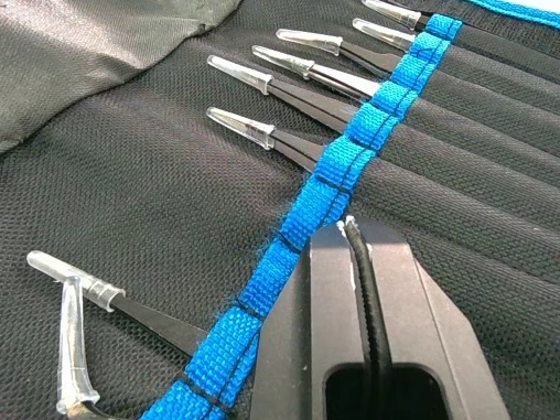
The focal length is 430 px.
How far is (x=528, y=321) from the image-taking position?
0.086 meters

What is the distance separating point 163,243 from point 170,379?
0.108 feet

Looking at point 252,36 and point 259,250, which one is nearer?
point 259,250

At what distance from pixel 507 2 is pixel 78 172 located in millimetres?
167

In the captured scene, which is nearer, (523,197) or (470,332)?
(470,332)

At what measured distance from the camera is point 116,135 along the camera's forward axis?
12.2 cm

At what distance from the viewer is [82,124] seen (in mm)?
124

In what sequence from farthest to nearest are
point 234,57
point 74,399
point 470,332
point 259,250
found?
1. point 234,57
2. point 259,250
3. point 74,399
4. point 470,332

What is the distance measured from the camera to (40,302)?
0.096 metres

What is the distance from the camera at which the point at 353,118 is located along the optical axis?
12.7 centimetres

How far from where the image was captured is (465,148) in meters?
0.125

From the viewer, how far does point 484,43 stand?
0.507 ft

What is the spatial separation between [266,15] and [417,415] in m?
0.151

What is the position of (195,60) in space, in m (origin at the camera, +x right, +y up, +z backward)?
(-0.028, 0.051, -0.146)

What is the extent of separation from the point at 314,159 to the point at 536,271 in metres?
0.062

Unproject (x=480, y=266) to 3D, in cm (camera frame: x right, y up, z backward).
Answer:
(4.6, -1.3, -9.5)

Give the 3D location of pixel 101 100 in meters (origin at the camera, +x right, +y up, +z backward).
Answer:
(-0.053, 0.033, -0.131)

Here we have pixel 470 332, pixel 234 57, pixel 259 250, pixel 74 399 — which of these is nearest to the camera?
pixel 470 332

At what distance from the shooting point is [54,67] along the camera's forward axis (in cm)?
12.9

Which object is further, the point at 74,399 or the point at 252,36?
the point at 252,36

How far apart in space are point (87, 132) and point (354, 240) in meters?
0.082

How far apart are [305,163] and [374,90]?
4.0 cm

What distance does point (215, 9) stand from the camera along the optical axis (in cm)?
16.4
